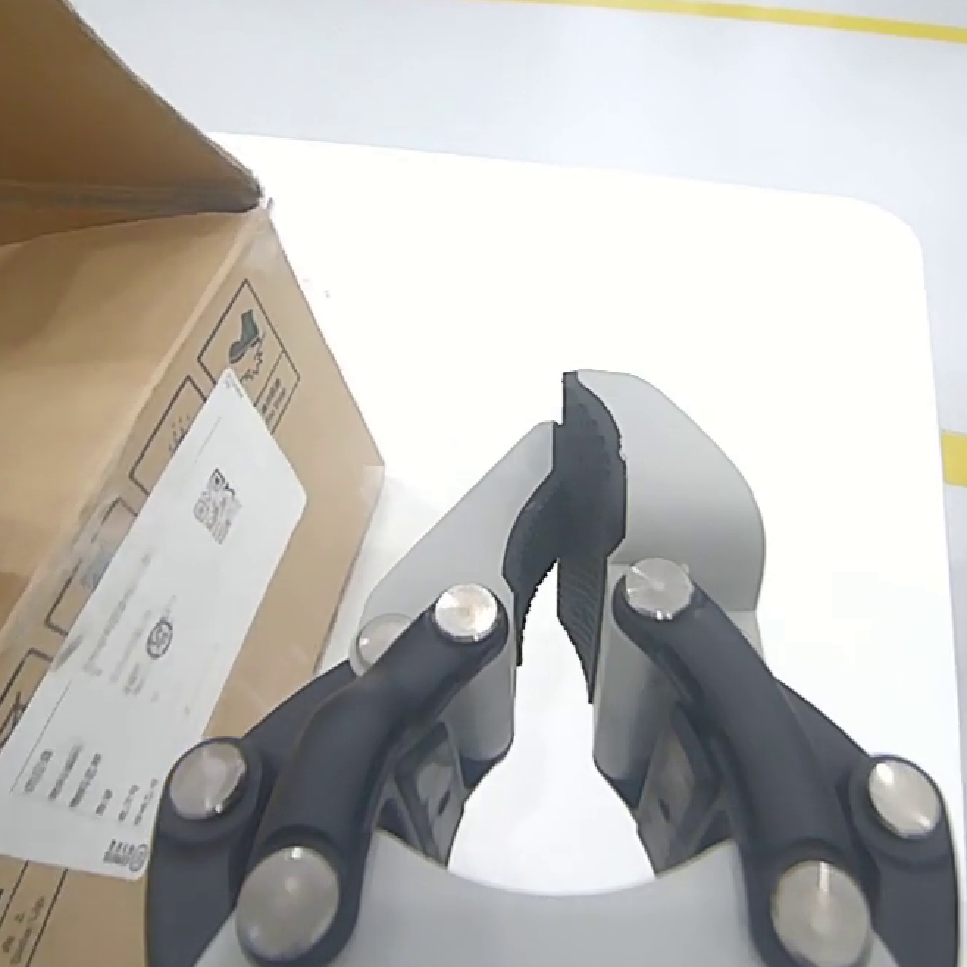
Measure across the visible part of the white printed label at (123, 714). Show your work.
Actual span ≈ 13.4 cm
Edges: (42, 863), (274, 442)
Span in the image = √((274 - 42)² + (863 - 442)²) = 481 px
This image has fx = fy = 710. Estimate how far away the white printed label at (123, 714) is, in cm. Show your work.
Distance = focal length × actual span / span in the image = 710 × 13.4 / 481 = 19.8 cm
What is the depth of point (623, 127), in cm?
157.2
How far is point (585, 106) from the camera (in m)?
1.625
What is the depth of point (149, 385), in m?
0.187
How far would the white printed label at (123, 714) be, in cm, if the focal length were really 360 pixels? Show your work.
Distance = focal length × actual span / span in the image = 360 × 13.4 / 481 = 10.0 cm
